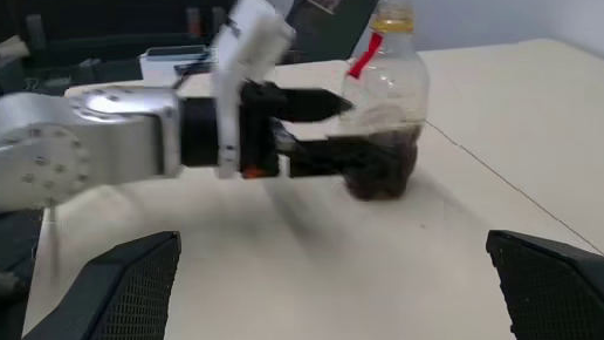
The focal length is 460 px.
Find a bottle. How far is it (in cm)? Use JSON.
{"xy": [385, 83], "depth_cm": 35.5}
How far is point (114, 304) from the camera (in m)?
0.07
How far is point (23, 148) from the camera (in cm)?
26.5
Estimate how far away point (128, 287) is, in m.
0.07
